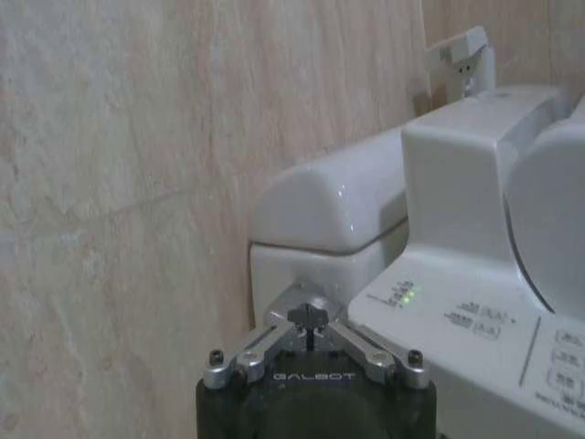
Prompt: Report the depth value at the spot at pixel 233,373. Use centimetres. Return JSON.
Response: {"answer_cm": 12.8}

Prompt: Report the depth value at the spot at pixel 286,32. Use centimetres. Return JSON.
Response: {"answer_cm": 41.6}

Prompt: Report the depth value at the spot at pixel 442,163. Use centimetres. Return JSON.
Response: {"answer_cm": 21.9}

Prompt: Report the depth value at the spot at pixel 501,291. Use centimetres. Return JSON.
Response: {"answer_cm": 19.2}

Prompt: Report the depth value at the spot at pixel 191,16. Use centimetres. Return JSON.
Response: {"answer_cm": 32.0}

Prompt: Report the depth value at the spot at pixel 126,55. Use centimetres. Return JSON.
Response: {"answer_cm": 27.3}

